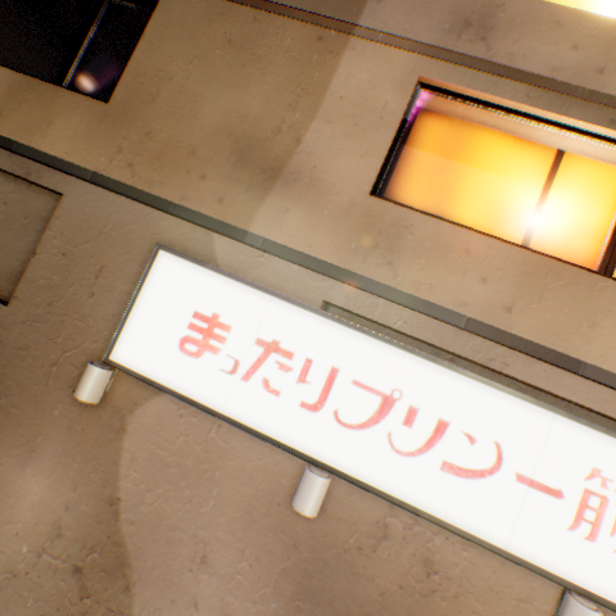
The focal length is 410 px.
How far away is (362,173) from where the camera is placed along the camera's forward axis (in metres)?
4.95

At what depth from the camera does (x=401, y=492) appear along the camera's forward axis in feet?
13.7

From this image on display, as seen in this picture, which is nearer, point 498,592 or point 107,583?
point 498,592

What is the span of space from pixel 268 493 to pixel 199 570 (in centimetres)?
113

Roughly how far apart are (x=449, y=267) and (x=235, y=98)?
3456 millimetres

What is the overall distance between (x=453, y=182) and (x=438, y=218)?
86cm

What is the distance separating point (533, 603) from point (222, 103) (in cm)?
660

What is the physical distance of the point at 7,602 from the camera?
185 inches

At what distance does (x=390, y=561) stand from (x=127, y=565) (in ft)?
9.57

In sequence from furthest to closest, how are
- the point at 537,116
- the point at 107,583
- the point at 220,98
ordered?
the point at 220,98 → the point at 537,116 → the point at 107,583

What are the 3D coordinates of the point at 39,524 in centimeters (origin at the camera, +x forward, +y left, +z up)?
(478, 317, -255)

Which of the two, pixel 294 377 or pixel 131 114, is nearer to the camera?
pixel 294 377

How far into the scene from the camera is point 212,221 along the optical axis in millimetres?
5077

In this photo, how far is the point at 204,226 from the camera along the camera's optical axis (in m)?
5.08

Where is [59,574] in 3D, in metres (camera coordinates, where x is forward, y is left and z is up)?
(4.67, 2.86, -3.06)

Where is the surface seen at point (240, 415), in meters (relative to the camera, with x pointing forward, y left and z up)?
(4.46, 0.74, -1.17)

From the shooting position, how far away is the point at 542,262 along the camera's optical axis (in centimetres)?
457

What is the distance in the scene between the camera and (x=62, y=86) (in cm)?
576

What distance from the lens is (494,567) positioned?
4201 millimetres

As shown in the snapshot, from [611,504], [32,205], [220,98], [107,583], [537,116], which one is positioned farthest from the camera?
[32,205]

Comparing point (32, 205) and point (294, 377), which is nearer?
point (294, 377)

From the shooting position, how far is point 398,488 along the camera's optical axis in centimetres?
419

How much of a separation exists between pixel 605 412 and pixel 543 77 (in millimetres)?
3837
